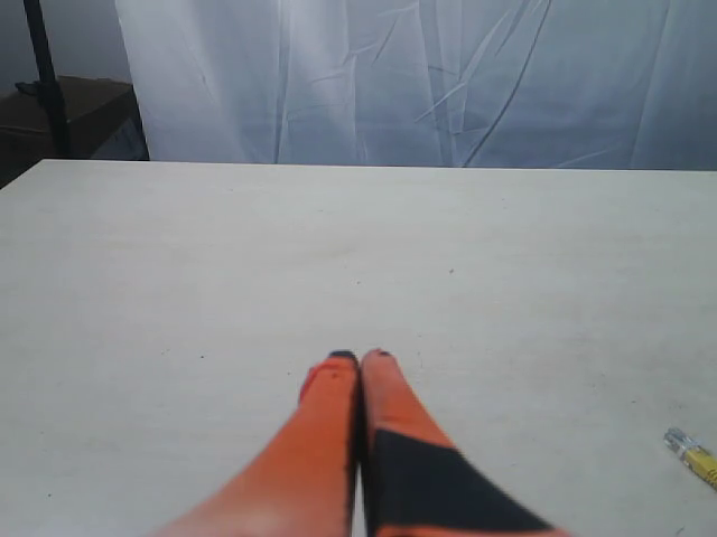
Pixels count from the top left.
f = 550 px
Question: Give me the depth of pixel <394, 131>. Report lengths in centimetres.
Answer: 82 centimetres

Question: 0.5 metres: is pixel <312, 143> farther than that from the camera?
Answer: yes

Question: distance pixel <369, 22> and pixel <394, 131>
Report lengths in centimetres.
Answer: 16 centimetres

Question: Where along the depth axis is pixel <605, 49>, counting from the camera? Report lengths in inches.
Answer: 29 inches

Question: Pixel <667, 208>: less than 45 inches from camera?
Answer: yes

